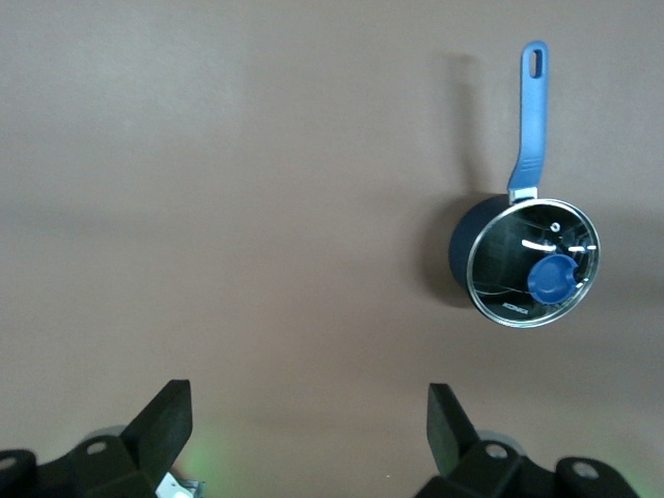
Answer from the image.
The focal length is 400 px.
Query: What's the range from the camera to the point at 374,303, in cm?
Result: 60.0 centimeters
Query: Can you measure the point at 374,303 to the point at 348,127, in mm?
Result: 254 millimeters
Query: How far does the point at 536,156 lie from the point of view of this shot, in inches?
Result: 18.1 inches
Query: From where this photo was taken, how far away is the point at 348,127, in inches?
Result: 20.7 inches
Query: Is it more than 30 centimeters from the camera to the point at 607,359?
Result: Yes
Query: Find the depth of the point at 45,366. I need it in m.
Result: 0.595 meters
